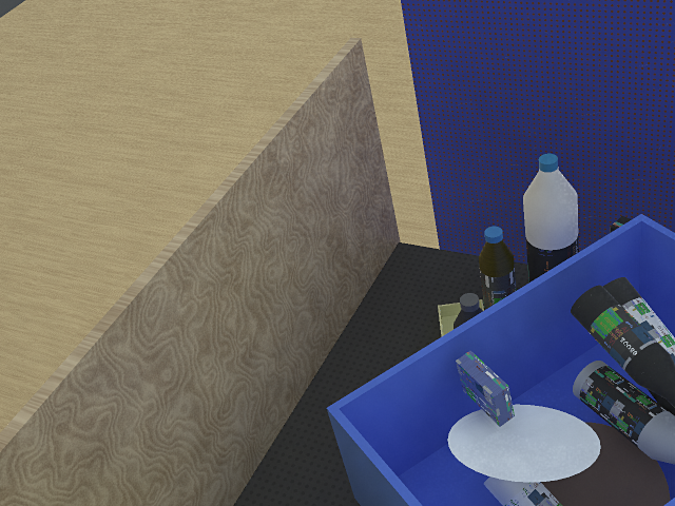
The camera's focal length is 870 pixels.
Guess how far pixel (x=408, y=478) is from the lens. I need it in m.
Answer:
Around 1.36 metres
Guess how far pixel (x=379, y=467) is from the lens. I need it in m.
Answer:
Around 1.12 metres
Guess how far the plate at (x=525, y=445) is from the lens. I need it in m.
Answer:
Around 1.21 metres
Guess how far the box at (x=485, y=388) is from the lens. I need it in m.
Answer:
Around 1.22 metres
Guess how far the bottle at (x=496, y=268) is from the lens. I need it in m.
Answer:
Around 1.49 metres
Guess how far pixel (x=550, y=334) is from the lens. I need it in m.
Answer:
Around 1.40 metres
